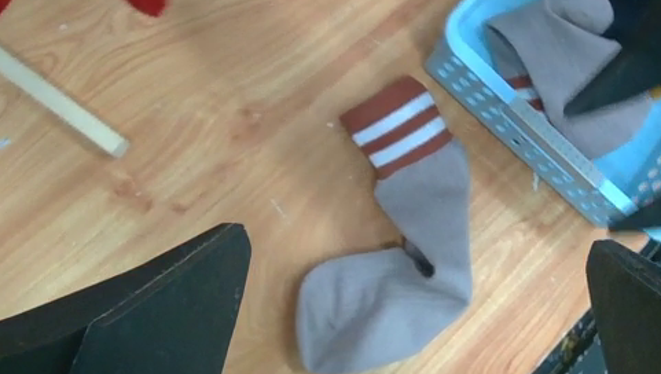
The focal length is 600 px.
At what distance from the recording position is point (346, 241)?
42.1cm

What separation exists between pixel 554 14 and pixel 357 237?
0.712 ft

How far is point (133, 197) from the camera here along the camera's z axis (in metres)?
0.404

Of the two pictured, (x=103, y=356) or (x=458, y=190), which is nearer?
(x=103, y=356)

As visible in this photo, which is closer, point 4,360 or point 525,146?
point 4,360

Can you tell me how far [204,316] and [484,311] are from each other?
1.113ft

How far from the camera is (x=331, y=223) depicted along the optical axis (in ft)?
1.380

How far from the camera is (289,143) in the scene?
0.423 meters

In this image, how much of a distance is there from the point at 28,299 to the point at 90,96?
0.130 meters

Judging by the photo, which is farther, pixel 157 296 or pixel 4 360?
pixel 157 296

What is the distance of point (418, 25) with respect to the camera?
0.447 metres

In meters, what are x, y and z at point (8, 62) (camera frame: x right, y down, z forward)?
(-0.189, -0.075, 0.380)

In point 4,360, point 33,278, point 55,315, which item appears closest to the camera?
point 4,360

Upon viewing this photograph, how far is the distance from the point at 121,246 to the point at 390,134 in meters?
0.191

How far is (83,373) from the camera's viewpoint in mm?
84

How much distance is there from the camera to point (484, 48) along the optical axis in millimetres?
447

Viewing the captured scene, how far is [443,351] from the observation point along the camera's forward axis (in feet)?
1.384

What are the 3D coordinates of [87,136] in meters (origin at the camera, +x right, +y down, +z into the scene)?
(-0.153, -0.033, 0.404)

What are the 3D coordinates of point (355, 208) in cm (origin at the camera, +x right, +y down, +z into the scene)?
(1.9, 1.5, 42.4)

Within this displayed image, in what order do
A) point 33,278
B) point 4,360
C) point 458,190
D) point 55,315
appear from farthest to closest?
1. point 458,190
2. point 33,278
3. point 55,315
4. point 4,360

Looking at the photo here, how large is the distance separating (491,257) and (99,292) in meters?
0.368

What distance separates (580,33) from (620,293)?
0.353m

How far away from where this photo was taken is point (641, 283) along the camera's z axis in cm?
10.6
